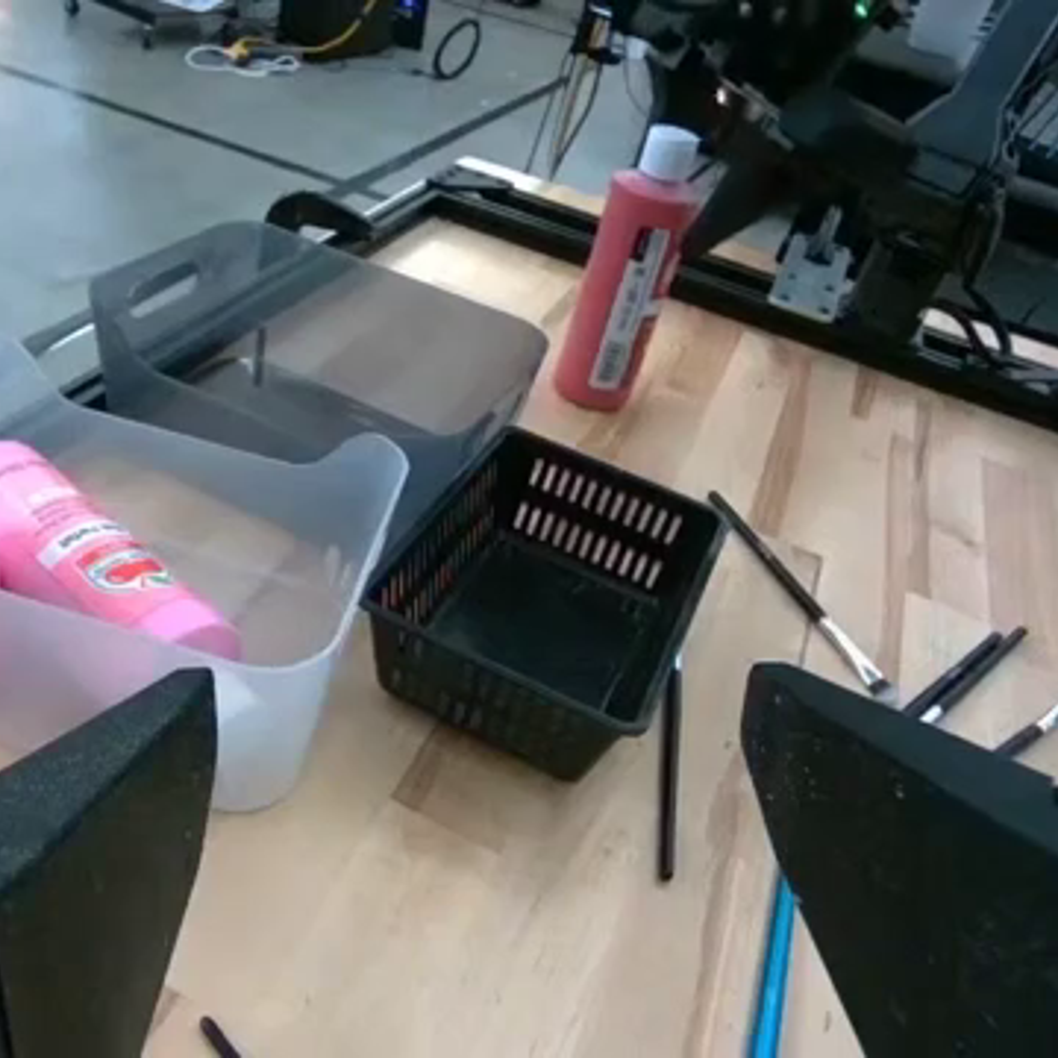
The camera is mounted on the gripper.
width of the pink bottle @ (653,207) - 47 mm.
the pink bottle @ (653,207) measured length - 164 mm.
the pink bottle @ (653,207) distance to camera - 516 mm.
sensor-to-black basket distance - 447 mm.
